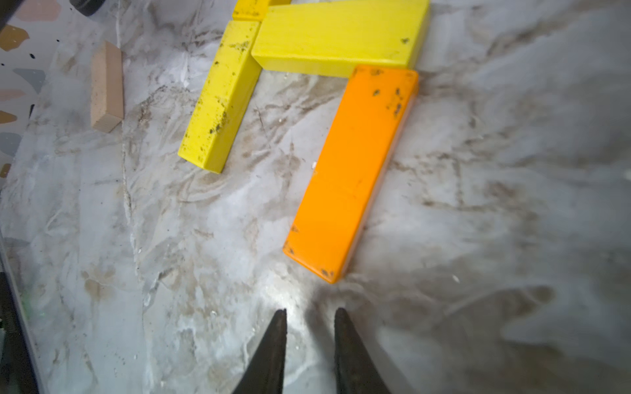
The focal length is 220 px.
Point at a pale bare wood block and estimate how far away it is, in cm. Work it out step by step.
Pixel: (106, 87)
Opposite edges: (107, 41), (107, 132)
Size in the image = 132 - 41 = 91 px
True size ≈ 9.2 cm
Distance from the camera = focal length × true size / size in the image = 220 × 9.2 / 91 = 22.2 cm
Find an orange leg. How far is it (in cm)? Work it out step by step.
Pixel: (351, 173)
Opposite edges: (310, 270), (390, 68)
Size in the image = √((390 - 310)² + (270 - 68)²) = 217 px
True size ≈ 8.5 cm
Distance from the camera = focal length × true size / size in the image = 220 × 8.5 / 217 = 8.6 cm
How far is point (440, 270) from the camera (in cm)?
8.5
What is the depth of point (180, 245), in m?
0.151
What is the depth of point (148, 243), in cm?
16.7
